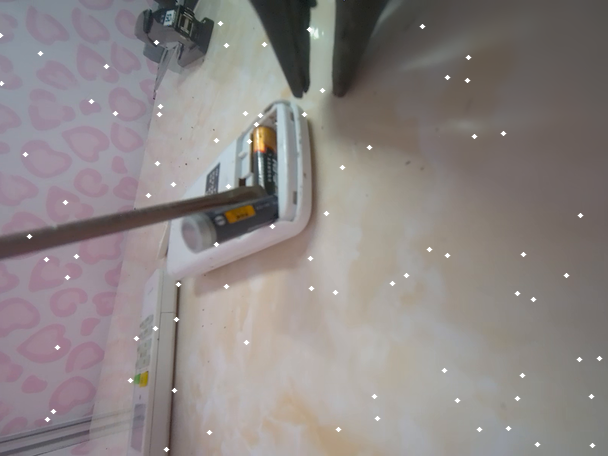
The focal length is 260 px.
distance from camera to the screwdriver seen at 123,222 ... 7.3 centimetres
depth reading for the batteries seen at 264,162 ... 10.2 centimetres
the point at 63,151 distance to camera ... 58.7 centimetres
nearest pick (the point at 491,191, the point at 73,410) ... the point at 491,191
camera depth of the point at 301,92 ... 8.9 centimetres
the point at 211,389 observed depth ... 14.3 centimetres
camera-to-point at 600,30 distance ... 4.2 centimetres
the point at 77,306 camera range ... 60.2 centimetres
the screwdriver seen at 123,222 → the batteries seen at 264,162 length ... 5.0 centimetres
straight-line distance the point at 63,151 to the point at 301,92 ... 72.4 centimetres
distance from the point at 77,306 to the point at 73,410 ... 21.3 centimetres
